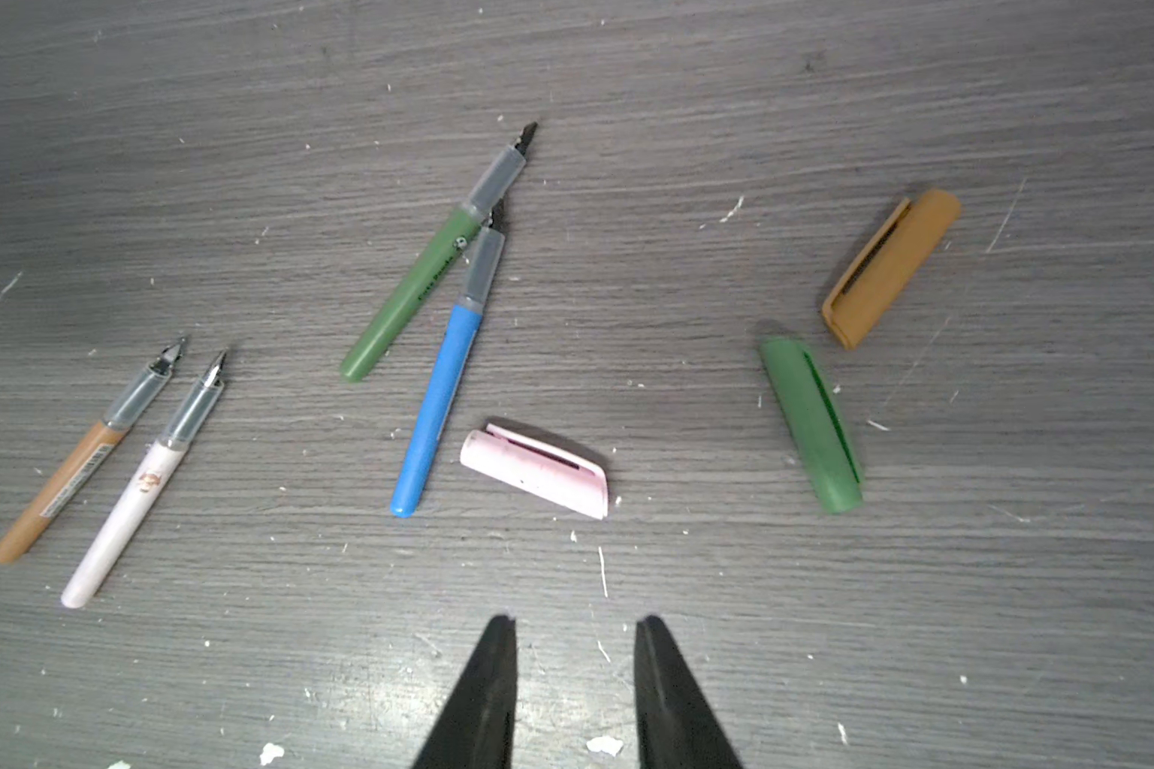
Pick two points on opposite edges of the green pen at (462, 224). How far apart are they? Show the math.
Actual span ~ 12.4 cm
Opposite edges: (346, 379), (537, 125)
Span in the image = sqrt((537 - 346)**2 + (379 - 125)**2) = 318 px
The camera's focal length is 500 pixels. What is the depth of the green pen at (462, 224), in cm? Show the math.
Distance = focal length * actual span / span in the image = 500 * 12.4 / 318 = 19.5 cm
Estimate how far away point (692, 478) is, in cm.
18.7
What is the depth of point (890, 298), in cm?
17.1
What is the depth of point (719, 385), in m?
0.188
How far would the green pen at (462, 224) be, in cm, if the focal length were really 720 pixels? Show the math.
Distance = focal length * actual span / span in the image = 720 * 12.4 / 318 = 28.1 cm
